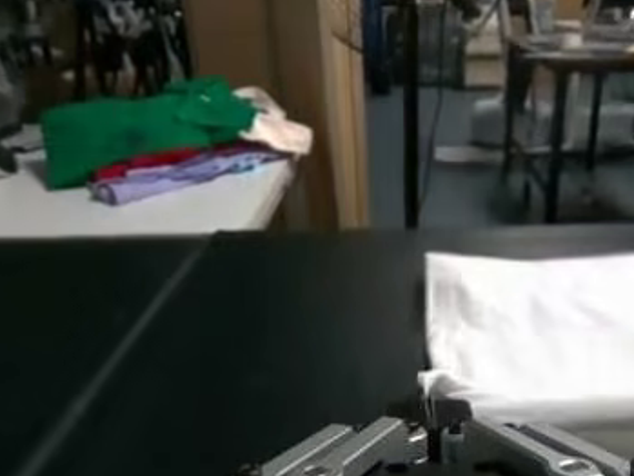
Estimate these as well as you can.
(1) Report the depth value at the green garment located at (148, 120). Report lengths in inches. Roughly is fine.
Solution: 35 in
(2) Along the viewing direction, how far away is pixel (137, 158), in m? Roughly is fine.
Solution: 0.84 m
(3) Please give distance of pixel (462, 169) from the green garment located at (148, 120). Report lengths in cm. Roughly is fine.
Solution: 278 cm
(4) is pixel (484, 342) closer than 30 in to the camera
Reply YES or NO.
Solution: YES
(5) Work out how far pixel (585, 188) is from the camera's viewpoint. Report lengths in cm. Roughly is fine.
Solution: 299 cm
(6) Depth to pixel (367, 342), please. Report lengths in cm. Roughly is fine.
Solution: 43 cm
